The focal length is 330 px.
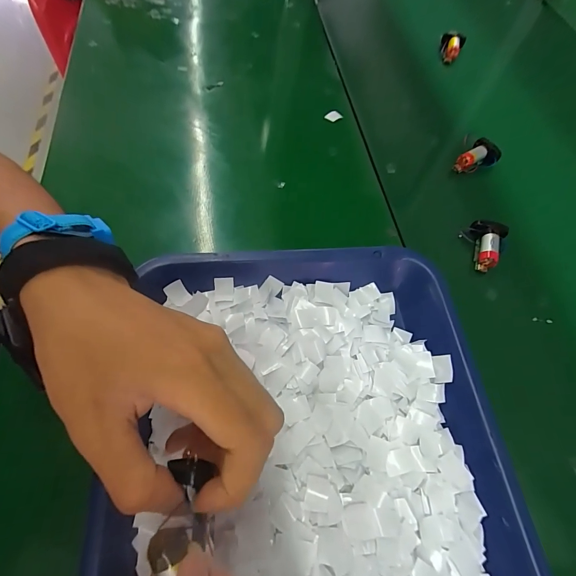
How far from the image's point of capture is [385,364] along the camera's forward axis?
0.829 feet

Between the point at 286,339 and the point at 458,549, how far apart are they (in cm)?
16.9

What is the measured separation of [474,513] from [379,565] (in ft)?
0.23

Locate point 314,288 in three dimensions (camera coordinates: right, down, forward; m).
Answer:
(0.021, 0.000, 0.273)

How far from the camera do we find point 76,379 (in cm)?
14.7

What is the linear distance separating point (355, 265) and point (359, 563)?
0.656 ft

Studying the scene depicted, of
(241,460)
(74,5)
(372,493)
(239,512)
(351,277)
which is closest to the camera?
(241,460)

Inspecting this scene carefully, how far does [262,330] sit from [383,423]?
0.11 meters

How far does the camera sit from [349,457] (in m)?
0.23

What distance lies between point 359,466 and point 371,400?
4.5 centimetres

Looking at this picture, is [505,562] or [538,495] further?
[538,495]

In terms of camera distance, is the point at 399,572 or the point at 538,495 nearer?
the point at 399,572

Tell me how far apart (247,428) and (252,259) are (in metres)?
0.15

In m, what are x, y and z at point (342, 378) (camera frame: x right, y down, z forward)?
(0.041, 0.068, 0.248)

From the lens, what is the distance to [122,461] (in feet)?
0.46

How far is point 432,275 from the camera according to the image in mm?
271

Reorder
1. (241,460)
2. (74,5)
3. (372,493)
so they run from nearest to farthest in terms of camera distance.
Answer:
(241,460)
(372,493)
(74,5)

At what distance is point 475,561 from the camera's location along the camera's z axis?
20.4cm

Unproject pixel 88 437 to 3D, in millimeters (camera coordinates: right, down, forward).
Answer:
(-85, 64, 143)

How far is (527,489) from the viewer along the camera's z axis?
0.891 ft

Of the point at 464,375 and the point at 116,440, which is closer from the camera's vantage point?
the point at 116,440

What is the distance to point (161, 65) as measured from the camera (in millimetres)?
426

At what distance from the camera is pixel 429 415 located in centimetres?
23.6
